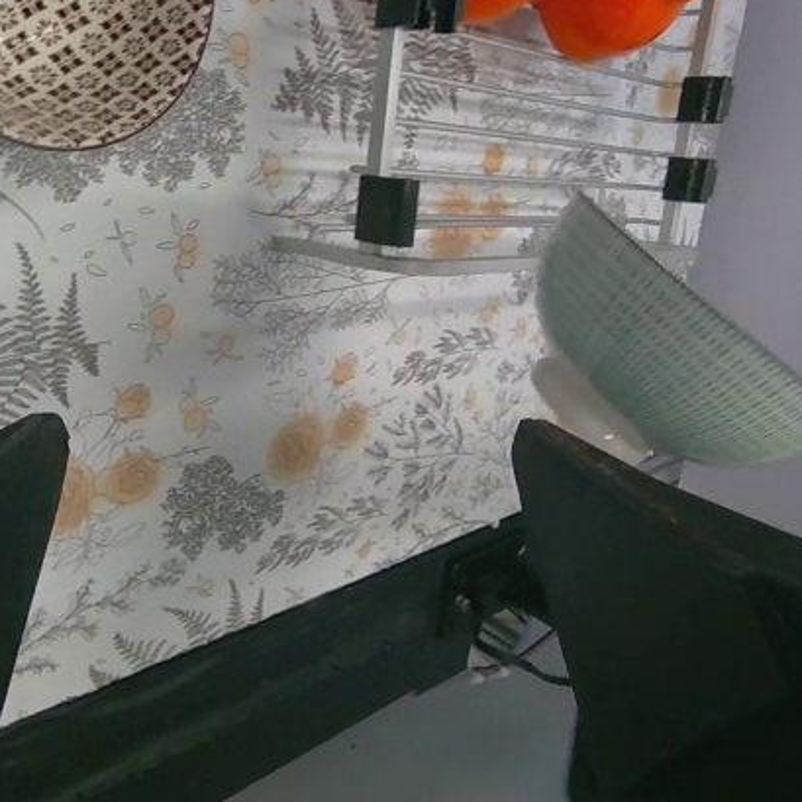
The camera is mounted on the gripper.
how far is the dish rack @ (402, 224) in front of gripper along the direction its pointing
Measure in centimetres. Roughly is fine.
It's 17 cm.
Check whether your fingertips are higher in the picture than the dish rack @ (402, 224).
No.
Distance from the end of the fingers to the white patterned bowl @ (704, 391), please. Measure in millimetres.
Looks like 133 mm.
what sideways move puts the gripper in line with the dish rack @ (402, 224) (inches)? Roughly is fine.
Maybe 2 in right.
